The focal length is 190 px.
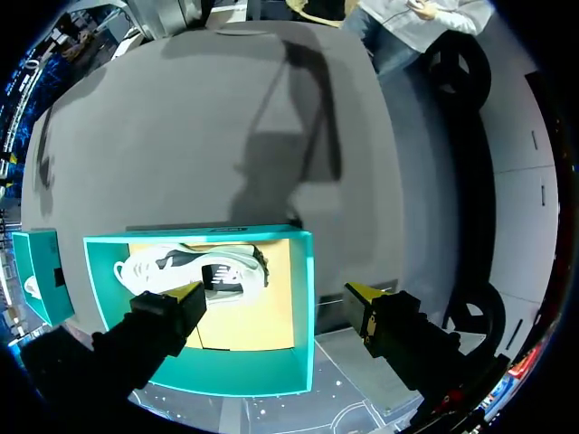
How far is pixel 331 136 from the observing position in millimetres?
377

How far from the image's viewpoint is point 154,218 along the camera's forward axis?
0.333m

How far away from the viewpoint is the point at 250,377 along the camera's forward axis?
26.9cm

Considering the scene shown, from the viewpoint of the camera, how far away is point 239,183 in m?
0.355

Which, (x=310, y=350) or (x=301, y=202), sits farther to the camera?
(x=301, y=202)

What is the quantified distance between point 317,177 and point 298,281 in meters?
0.204

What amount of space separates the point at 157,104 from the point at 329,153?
422 millimetres

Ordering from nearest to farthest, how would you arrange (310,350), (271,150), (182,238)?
(182,238) < (310,350) < (271,150)

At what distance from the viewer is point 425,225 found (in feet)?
3.699

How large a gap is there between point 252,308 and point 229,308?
0.049m

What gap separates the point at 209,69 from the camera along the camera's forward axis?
338 millimetres

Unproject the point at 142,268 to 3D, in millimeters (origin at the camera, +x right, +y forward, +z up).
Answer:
(-248, 263, -91)

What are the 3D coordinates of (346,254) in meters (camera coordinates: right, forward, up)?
(0.132, 0.383, -0.080)

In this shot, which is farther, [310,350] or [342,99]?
[342,99]

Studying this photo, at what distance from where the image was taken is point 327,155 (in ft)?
1.232

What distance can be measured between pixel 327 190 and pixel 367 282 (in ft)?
0.752

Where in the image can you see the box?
(303, 306)

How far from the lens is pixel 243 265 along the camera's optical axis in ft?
0.864
